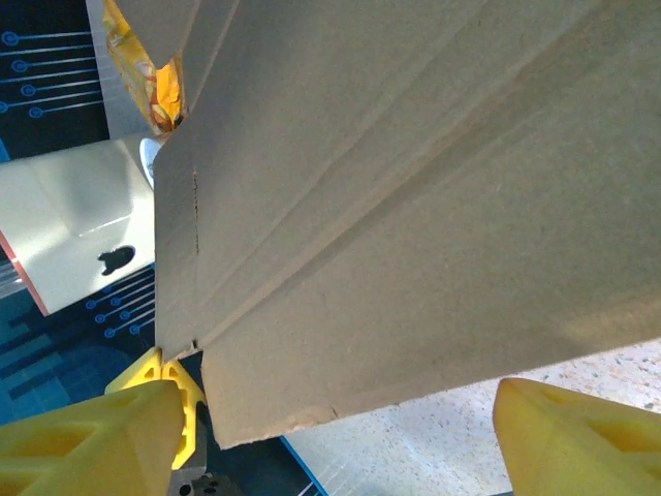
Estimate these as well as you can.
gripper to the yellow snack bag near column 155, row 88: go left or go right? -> Left.
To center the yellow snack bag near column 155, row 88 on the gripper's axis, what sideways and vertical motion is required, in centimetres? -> 17.5 cm to the left, then 4.2 cm up.
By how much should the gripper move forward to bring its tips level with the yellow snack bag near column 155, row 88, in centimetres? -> 35.1 cm.
